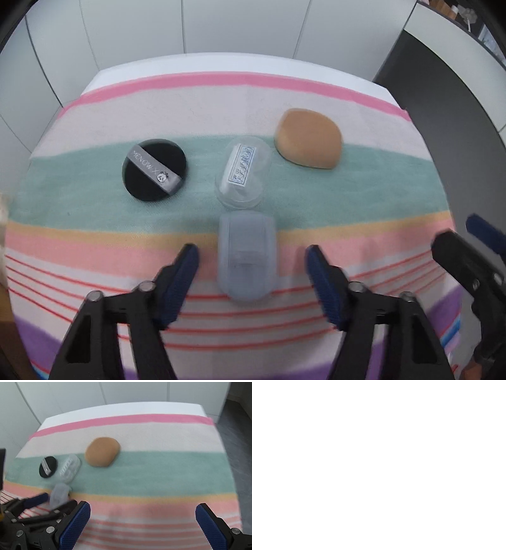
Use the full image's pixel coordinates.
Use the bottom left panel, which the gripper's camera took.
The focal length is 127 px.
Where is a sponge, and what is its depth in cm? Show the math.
Position in the image: (102, 454)
Opposite edges: (91, 466), (111, 437)
Size in the image = √((111 − 91)² + (466 − 437)²) = 35 px
Real size ≈ 6.4 cm
Distance = focal length × real size / size in the image = 127 × 6.4 / 35 = 23.2 cm
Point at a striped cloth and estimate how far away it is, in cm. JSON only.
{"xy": [162, 469], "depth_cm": 20.7}
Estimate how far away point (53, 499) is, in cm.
17.7
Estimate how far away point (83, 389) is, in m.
0.745
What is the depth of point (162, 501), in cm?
17.9
